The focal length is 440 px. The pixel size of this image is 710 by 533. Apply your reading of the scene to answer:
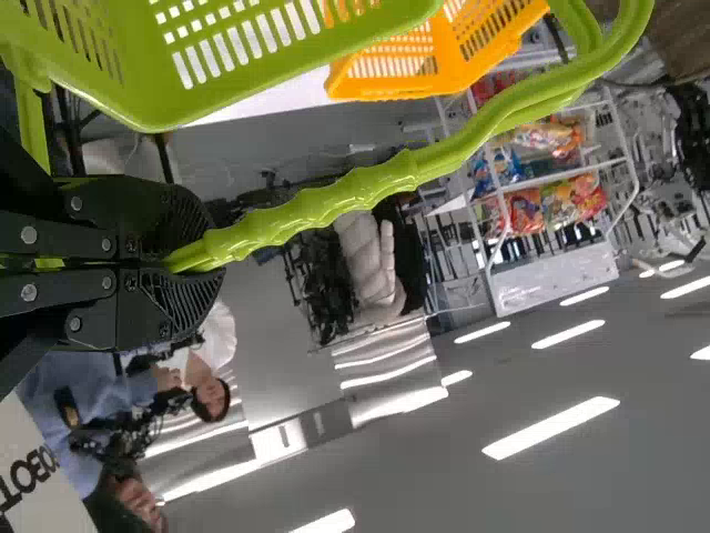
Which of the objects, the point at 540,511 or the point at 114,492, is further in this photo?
the point at 540,511

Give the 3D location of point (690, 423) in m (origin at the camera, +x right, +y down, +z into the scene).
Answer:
(2.436, 1.169, 3.123)

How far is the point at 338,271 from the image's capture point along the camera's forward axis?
375.1cm

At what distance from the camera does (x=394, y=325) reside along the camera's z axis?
13.902ft

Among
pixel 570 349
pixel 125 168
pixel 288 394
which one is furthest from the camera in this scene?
pixel 570 349

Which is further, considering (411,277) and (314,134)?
(411,277)

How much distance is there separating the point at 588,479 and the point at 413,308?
1.752m

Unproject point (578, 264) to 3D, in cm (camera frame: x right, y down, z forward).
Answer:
(109.3, 1.2, 211.2)

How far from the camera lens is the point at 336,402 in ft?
13.464

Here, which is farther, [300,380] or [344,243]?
[300,380]

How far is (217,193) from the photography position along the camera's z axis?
148.75 inches

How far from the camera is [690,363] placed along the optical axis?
13.741 feet

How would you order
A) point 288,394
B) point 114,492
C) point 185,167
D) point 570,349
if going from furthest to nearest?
point 570,349, point 288,394, point 185,167, point 114,492

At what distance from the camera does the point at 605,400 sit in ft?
12.472

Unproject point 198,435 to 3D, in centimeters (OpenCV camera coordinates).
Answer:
(-135.3, 150.5, 375.6)

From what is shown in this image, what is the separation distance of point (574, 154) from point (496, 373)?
4.157 metres

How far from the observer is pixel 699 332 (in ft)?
16.176

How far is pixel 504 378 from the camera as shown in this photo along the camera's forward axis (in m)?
5.479

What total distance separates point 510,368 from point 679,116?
349.3cm

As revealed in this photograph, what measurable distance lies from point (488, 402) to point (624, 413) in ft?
4.753

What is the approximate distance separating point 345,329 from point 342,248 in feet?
2.273

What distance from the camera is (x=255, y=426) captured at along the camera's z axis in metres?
4.201

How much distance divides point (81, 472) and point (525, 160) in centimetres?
213.8
